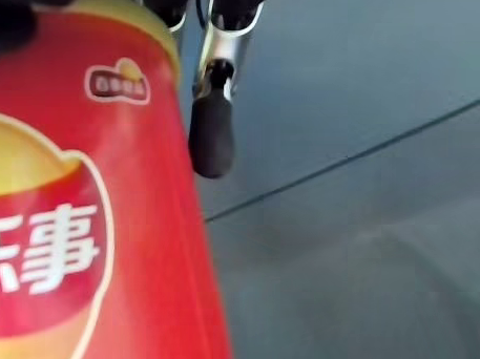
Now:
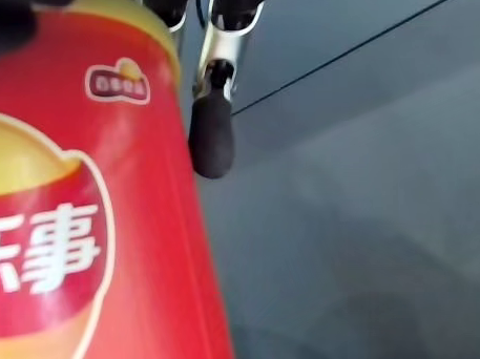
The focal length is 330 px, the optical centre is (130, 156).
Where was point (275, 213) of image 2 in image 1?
[279, 325]
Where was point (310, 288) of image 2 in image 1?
out of view
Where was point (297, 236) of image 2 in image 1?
[306, 356]
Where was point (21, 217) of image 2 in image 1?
moved
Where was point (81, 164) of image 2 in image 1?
moved
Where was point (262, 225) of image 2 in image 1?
[263, 337]
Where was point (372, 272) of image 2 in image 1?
out of view
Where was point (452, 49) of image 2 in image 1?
[475, 152]
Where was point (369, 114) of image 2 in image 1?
[384, 218]
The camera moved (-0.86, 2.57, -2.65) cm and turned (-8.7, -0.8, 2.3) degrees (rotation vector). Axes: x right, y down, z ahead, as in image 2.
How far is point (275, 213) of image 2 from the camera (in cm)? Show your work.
In image 1: (279, 325)
Lens distortion: small
Corrected for the turn = (279, 325) rotated by (8.7, 0.8, -2.3) degrees = (281, 261)
Disparity in y = 261 - 213 = 48 px
Pixels from centre = 261 - 156 = 105 px
Depth = (focal length × move down - pixels from centre × move ahead) / disparity = (330 × 2.57 - 105 × (-2.65)) / 48 = (848.1 - (-278.25)) / 48 = 1126.35 / 48 = 23.5 cm
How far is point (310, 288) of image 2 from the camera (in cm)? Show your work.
In image 1: out of view, so can't triangulate
Depth by eye ≈ 23.4 cm
